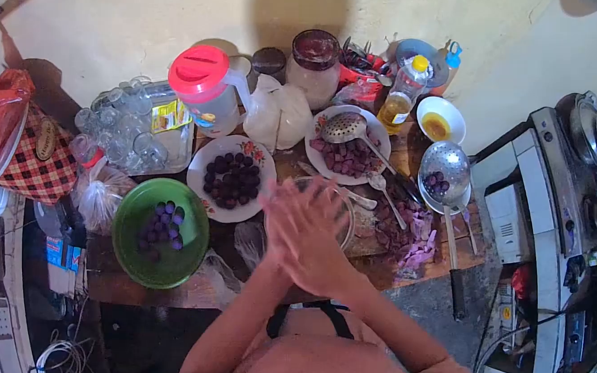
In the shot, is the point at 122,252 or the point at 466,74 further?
the point at 466,74

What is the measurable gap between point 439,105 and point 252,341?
72.7 cm

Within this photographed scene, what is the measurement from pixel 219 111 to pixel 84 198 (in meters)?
0.403

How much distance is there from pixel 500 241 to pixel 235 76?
1.761 meters

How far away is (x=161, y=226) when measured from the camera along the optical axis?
1.979 ft

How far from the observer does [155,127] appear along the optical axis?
0.690 metres

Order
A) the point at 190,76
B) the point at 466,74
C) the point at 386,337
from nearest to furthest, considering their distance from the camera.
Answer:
1. the point at 386,337
2. the point at 190,76
3. the point at 466,74

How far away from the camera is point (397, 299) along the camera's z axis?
1.309m

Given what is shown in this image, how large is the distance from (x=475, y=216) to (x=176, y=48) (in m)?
0.918

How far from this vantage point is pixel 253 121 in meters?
0.592

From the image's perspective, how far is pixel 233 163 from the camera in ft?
2.120

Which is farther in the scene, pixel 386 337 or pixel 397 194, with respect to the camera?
pixel 397 194

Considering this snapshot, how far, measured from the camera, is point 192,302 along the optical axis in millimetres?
557

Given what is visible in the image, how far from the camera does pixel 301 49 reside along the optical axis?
0.602 metres

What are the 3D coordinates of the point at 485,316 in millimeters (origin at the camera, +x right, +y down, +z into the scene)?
(1194, 852, 1324)

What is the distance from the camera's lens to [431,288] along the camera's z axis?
1.322 metres

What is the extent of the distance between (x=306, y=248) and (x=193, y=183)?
1.343 feet

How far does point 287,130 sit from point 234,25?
28.5 centimetres

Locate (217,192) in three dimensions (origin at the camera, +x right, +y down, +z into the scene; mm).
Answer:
(-189, 15, 627)

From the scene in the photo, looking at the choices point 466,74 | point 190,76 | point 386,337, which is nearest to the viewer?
point 386,337

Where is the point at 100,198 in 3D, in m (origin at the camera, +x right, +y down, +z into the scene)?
(-0.468, 0.034, 0.532)

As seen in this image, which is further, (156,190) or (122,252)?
(156,190)

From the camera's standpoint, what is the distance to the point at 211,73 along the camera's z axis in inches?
19.10
